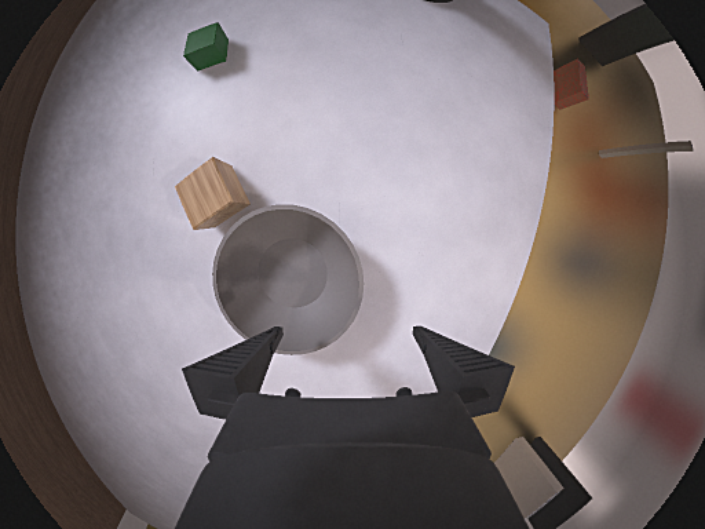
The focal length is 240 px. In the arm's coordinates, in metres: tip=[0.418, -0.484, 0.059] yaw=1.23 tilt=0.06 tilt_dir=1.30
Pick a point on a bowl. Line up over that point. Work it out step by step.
Bowl: at (288, 277)
Where the gripper would land: (344, 307)
Error right in the picture ≈ -0.043 m
Error up in the picture ≈ 0.019 m
Picture right, in the arm's axes = (cos(yaw), sin(yaw)) = (cos(1.23), sin(1.23)) = (0.334, 0.942)
Picture up, in the arm's axes = (-sin(yaw), cos(yaw)) = (-0.942, 0.334)
Move = error right × picture right + error up × picture up = -0.043 × (0.334, 0.942) + 0.019 × (-0.942, 0.334) = (-0.032, -0.034) m
New position = tip + move = (0.418, -0.484) + (-0.032, -0.034) = (0.386, -0.518) m
Length of the move = √((-0.032)² + (-0.034)²) = 0.047 m
Lined up already (within 0.02 m)? 0.047 ≥ 0.02, so no
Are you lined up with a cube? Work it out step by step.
Cube: at (211, 194)
Where the gripper would land: (344, 307)
Error right in the picture ≈ -0.089 m
Error up in the picture ≈ 0.082 m
Picture right, in the arm's axes = (cos(yaw), sin(yaw)) = (cos(1.23), sin(1.23)) = (0.334, 0.942)
Picture up, in the arm's axes = (-sin(yaw), cos(yaw)) = (-0.942, 0.334)
Move = error right × picture right + error up × picture up = -0.089 × (0.334, 0.942) + 0.082 × (-0.942, 0.334) = (-0.107, -0.056) m
New position = tip + move = (0.418, -0.484) + (-0.107, -0.056) = (0.311, -0.540) m
Length of the move = √((-0.107)² + (-0.056)²) = 0.121 m
Lined up (within 0.02 m)? 0.121 ≥ 0.02, so no
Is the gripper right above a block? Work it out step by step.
Block: at (207, 47)
Where the gripper would land: (344, 307)
Error right in the picture ≈ -0.114 m
Error up in the picture ≈ 0.216 m
Picture right, in the arm's axes = (cos(yaw), sin(yaw)) = (cos(1.23), sin(1.23)) = (0.334, 0.942)
Picture up, in the arm's axes = (-sin(yaw), cos(yaw)) = (-0.942, 0.334)
Move = error right × picture right + error up × picture up = -0.114 × (0.334, 0.942) + 0.216 × (-0.942, 0.334) = (-0.242, -0.035) m
New position = tip + move = (0.418, -0.484) + (-0.242, -0.035) = (0.176, -0.519) m
Length of the move = √((-0.242)² + (-0.035)²) = 0.245 m
Lined up (within 0.02 m)? 0.245 ≥ 0.02, so no
